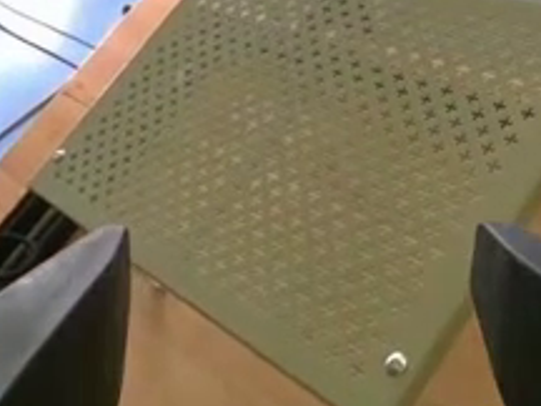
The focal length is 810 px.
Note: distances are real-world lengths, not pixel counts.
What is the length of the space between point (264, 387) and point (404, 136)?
230mm

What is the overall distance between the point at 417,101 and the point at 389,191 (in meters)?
0.054

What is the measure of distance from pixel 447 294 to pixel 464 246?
0.078 ft

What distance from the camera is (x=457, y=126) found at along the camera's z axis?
40.4cm

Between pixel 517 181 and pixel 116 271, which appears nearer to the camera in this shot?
pixel 116 271

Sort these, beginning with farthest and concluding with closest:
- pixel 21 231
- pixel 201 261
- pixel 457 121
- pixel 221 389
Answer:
pixel 21 231 > pixel 221 389 > pixel 201 261 > pixel 457 121

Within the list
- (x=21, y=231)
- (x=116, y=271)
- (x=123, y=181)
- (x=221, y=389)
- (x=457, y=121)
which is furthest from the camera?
(x=21, y=231)

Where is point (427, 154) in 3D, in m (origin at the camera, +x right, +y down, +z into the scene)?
(0.077, -0.025, 0.405)

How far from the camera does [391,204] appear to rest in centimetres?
40.0

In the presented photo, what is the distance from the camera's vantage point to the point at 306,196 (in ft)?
1.401

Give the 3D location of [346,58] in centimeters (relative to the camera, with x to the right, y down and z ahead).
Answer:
(4.4, -8.4, 46.5)

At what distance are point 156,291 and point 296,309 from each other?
28.7cm

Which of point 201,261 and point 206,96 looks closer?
point 201,261

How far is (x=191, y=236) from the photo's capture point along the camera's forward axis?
45.2 centimetres

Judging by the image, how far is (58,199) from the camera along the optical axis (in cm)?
53.0

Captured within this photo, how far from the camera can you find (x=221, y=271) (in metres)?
0.428

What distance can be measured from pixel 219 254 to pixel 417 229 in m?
0.109

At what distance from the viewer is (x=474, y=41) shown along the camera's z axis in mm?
427

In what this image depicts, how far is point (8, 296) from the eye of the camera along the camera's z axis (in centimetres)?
8.0

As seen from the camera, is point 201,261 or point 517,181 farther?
point 201,261

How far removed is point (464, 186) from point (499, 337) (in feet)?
0.960

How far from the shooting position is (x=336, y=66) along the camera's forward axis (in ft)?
1.527

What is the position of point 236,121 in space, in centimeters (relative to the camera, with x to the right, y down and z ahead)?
(-2.0, -4.9, 48.2)
